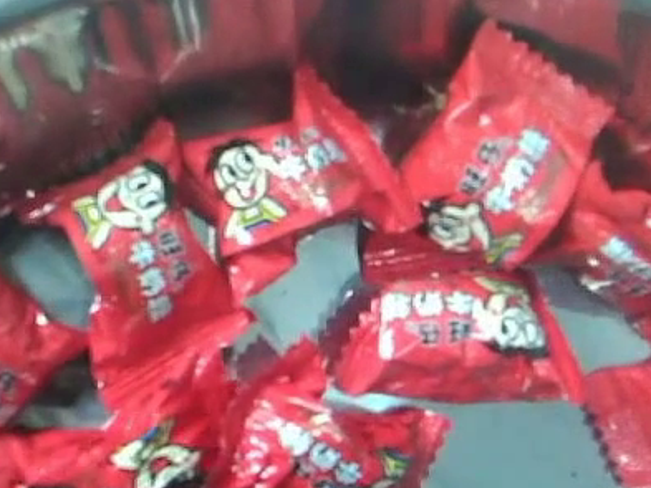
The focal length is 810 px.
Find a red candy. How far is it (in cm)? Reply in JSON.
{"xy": [492, 174], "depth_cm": 13.2}
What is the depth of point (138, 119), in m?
0.131
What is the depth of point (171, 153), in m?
0.129
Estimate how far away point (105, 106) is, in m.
0.125
